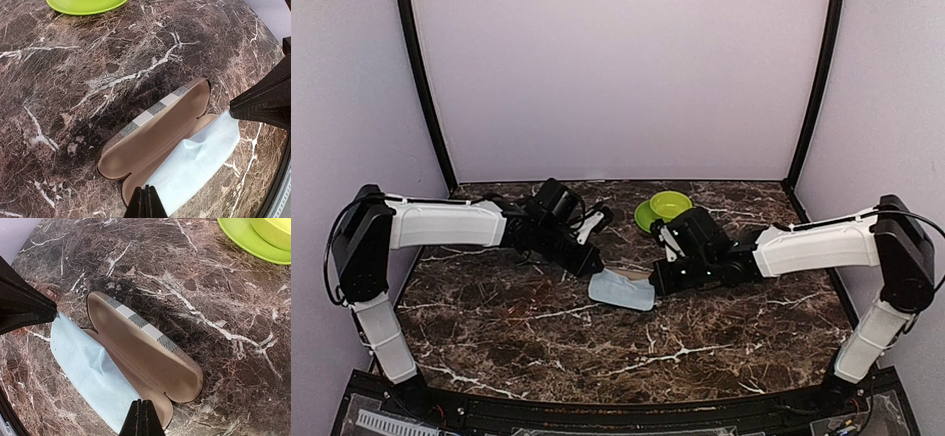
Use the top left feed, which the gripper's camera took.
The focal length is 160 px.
Find the distance between the spot at [161, 72] and the pale blue cloth at [195, 164]. Use cm.
Answer:
13.4
Can you measure the spot at [228, 85] to the spot at [185, 136]? Use cm.
Answer:
12.8
I'd like the distance from the camera to the spot at [150, 119]. Use cm.
Answer:
13.7
What's the as-the-crow-flies distance from the spot at [150, 119] to the spot at [55, 192]? Use cm.
Answer:
13.9
